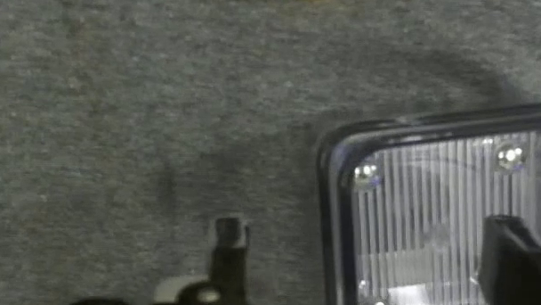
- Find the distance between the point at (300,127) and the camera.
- 0.245 meters
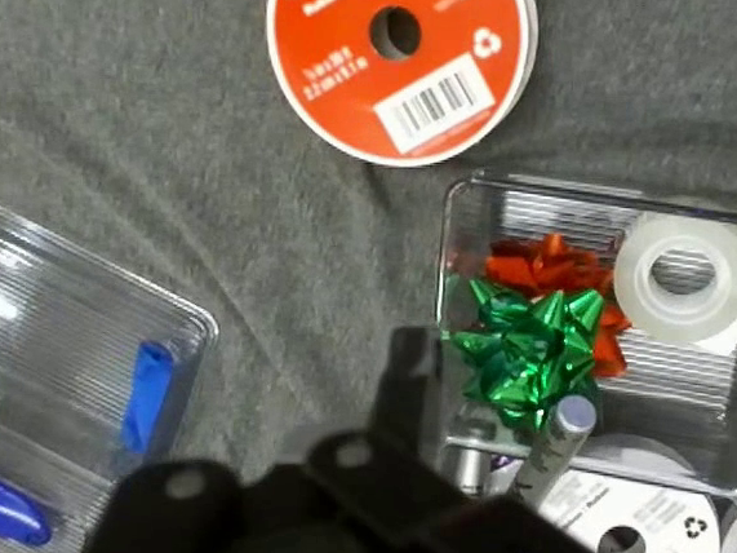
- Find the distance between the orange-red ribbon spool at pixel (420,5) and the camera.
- 0.348 meters
